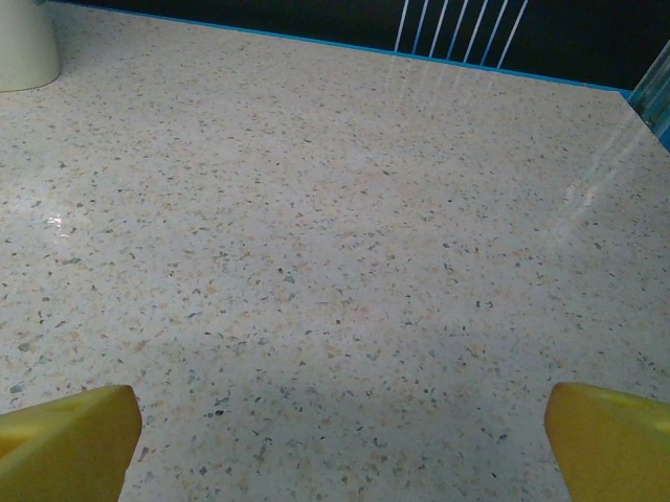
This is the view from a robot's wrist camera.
**Question:** Which sits further from the lens, the point at (442, 86) or the point at (126, 67)?
**Answer:** point at (442, 86)

**Question:** So is the point at (338, 383) further from the camera than 20 in, would you say? Return a boolean.
**Answer:** false

**Question:** What's the distance from my viewpoint to the point at (248, 83), in inches? No need to be exact.
**Answer:** 12

**Question:** Measure the point at (442, 86) to the point at (338, 383), straight line. [inches] No need to be exact.
**Answer:** 12

**Question:** What depth does the camera see the point at (476, 404) at, in inches? No need to be exact.
**Answer:** 7

**Question:** How far would I have to move to get from the point at (248, 83) to the point at (219, 180) in a straight line, in inches? No need to be exact.
**Answer:** 5

**Question:** Can you see whether the point at (424, 474) or the point at (219, 180) is farther from the camera?
**Answer:** point at (219, 180)

**Question:** Length of the straight line joining the point at (126, 67) and the point at (424, 474), in inches? No need to be exact.
**Answer:** 13

